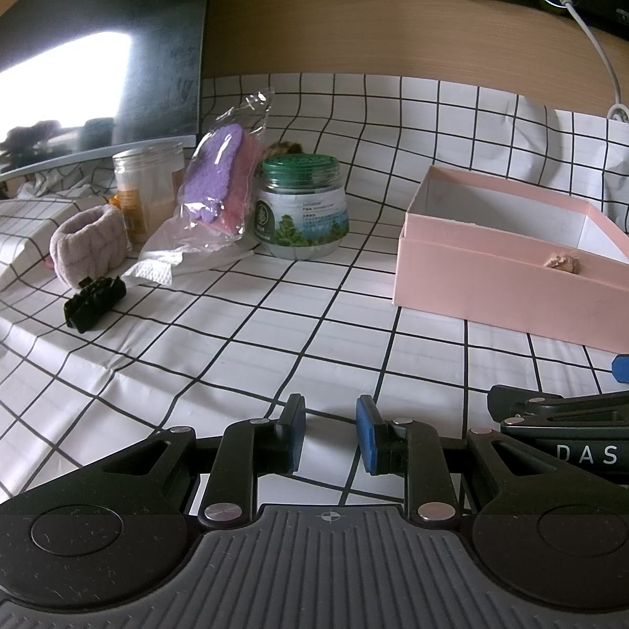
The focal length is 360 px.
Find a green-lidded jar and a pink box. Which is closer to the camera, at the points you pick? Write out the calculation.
Green-lidded jar: at (302, 221), depth ~ 29.7 cm
Pink box: at (477, 241), depth ~ 22.3 cm
Compare the depths: 22.3 < 29.7
Answer: pink box
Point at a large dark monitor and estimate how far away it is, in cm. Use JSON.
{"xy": [79, 79], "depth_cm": 33.9}
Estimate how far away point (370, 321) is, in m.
0.252
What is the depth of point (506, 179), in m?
0.395
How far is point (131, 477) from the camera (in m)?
0.064
